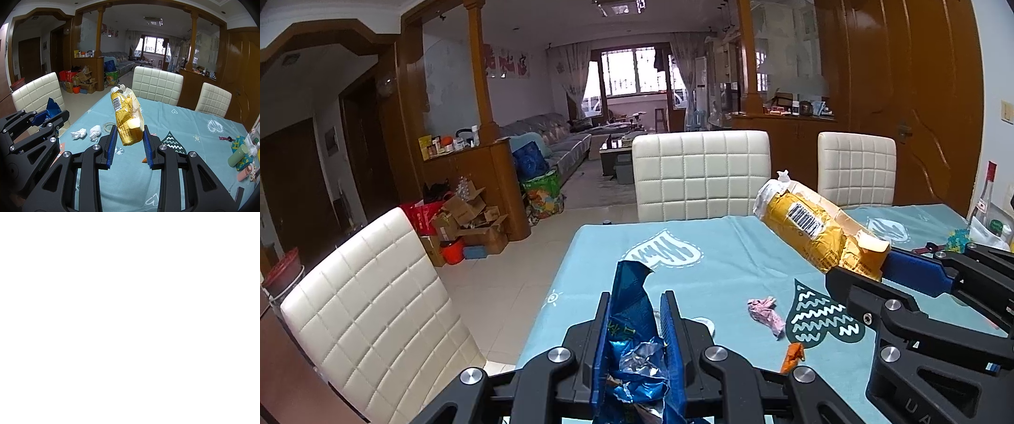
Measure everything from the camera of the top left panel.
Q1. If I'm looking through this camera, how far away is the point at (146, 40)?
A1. The range from the camera to the point at (146, 40) is 16.1 ft.

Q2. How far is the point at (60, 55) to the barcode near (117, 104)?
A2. The actual distance between the point at (60, 55) and the barcode near (117, 104) is close to 12.5 ft.

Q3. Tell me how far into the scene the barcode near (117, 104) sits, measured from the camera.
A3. From where the picture was taken, the barcode near (117, 104) is about 0.4 ft away.

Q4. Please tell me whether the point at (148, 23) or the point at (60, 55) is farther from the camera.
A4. For the point at (148, 23) versus the point at (60, 55), the deeper object is the point at (148, 23).

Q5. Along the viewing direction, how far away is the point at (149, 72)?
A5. Looking through the camera, the point at (149, 72) is about 2.4 ft away.

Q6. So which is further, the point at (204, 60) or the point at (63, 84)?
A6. For the point at (204, 60) versus the point at (63, 84), the deeper object is the point at (63, 84).

